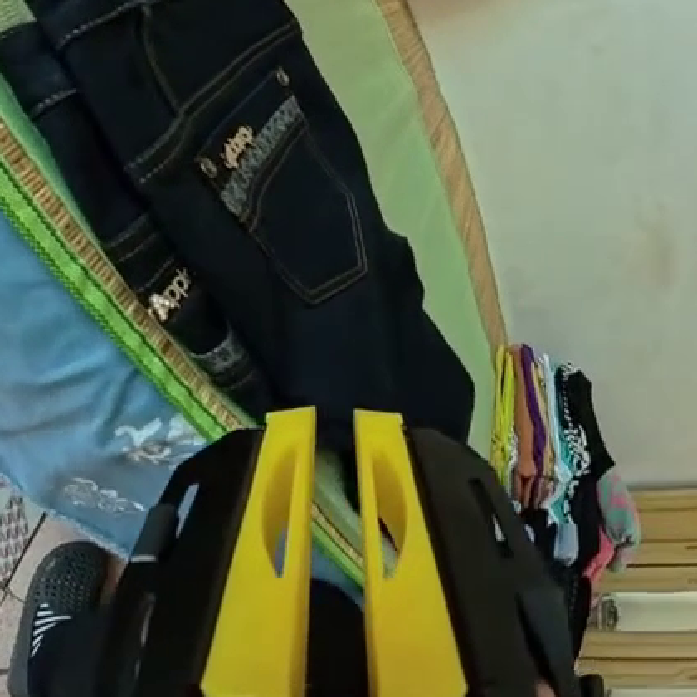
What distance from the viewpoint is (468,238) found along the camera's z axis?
106.2cm

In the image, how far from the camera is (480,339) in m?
1.10

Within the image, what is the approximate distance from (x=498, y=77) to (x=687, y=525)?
1.69 metres

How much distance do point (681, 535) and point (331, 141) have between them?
1.89 m

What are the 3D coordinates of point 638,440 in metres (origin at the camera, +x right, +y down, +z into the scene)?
(1.104, 0.309, 1.553)

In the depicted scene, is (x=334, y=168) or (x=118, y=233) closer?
(x=118, y=233)

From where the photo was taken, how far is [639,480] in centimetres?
168.9

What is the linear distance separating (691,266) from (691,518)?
1.04m

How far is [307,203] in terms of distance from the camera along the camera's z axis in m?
0.36

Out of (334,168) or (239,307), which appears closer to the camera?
(239,307)

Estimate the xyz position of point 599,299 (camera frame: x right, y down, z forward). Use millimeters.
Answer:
(728, -163, 1257)

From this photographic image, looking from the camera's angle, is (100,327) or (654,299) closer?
(100,327)

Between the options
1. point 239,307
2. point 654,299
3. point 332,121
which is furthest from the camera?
point 654,299

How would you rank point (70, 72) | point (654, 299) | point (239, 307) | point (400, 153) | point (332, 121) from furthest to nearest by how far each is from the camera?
1. point (654, 299)
2. point (400, 153)
3. point (332, 121)
4. point (239, 307)
5. point (70, 72)

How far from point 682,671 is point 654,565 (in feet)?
1.38

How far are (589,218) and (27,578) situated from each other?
1.47m

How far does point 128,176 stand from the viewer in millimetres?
208

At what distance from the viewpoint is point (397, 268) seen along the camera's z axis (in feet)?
1.74

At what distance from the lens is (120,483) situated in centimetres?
32.8

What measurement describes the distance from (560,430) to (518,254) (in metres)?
0.49

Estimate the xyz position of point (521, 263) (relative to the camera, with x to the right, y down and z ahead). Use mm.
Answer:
(485, -250, 1267)

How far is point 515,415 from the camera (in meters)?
1.19

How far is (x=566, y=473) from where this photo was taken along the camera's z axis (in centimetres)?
101.1
